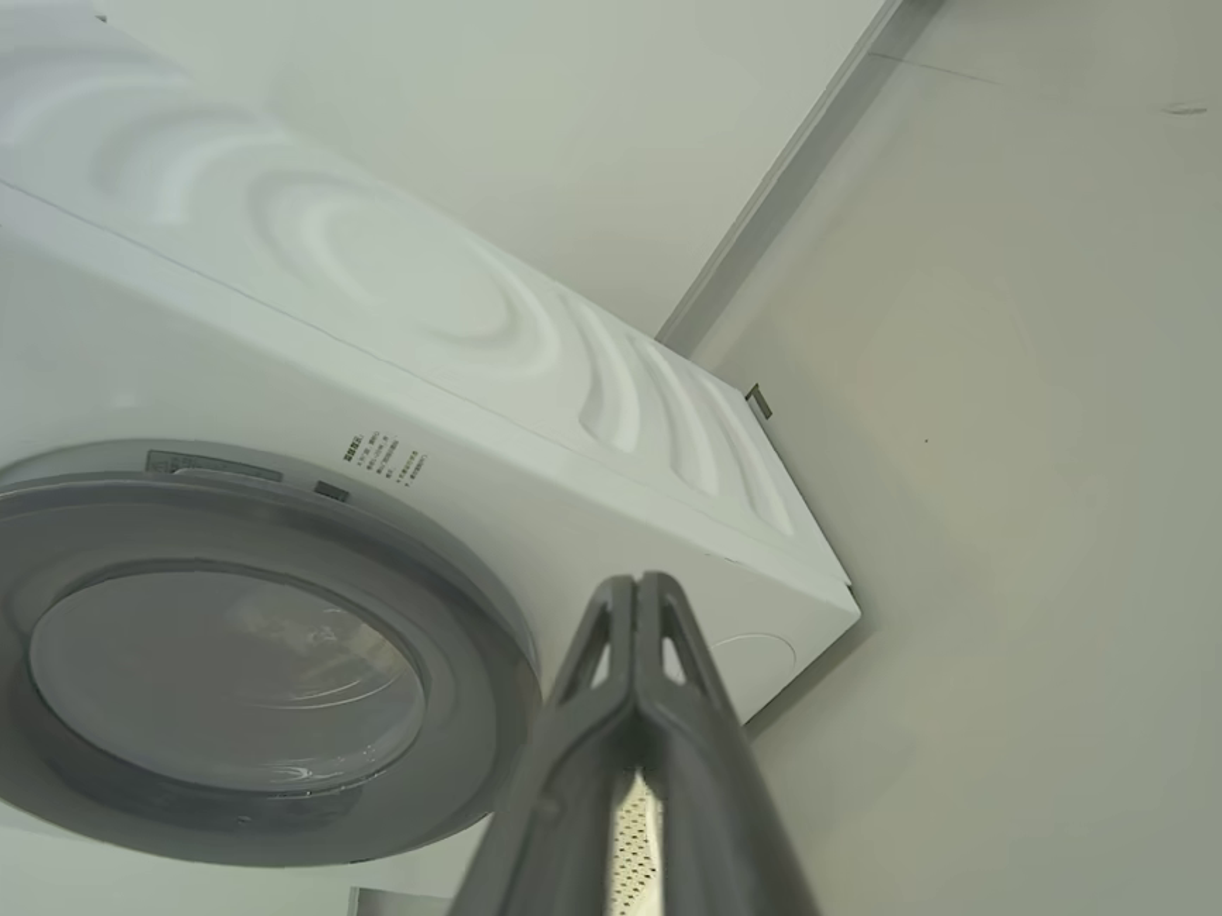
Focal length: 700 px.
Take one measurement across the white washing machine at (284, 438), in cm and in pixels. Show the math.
Actual size ≈ 66.0 cm
Opposite edges: (223, 862), (326, 152)
Apparent size = √((326 − 223)² + (862 − 152)²) = 717 px
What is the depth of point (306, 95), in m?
0.86
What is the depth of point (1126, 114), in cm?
61.6
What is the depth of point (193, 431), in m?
0.42
